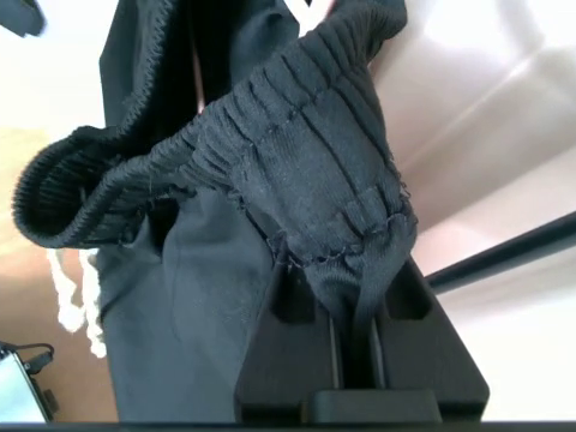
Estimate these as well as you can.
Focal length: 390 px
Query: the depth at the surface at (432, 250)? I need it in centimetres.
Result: ~65.4 centimetres
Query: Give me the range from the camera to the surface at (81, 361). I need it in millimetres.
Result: ~1008 millimetres
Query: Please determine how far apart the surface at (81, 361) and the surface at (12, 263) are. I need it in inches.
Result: ~12.6 inches
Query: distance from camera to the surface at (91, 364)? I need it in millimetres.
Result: ~1004 millimetres
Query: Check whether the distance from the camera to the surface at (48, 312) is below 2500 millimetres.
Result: Yes
